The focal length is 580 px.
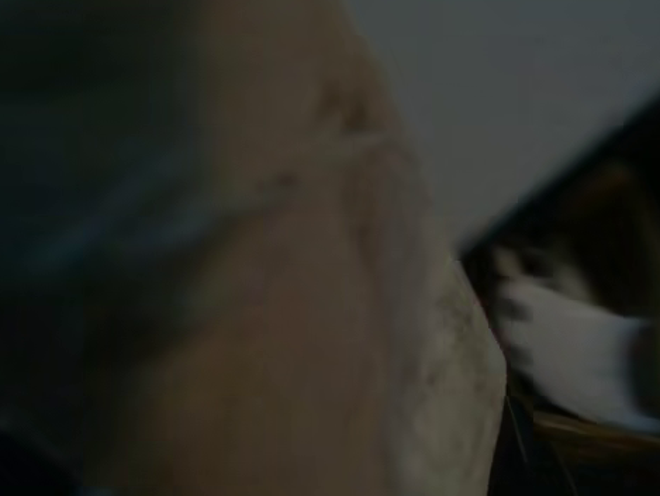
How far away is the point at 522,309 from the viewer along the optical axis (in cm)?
72.0

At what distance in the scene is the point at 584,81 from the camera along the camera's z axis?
1.330 feet

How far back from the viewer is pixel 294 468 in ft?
0.24

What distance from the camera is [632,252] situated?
877 mm
